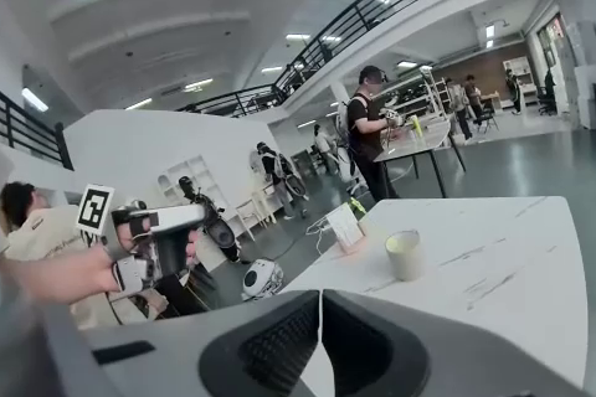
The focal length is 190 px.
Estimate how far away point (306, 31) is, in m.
5.743
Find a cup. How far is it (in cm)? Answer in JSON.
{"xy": [404, 256], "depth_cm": 38.2}
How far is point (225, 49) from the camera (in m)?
5.309
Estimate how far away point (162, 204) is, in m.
2.631
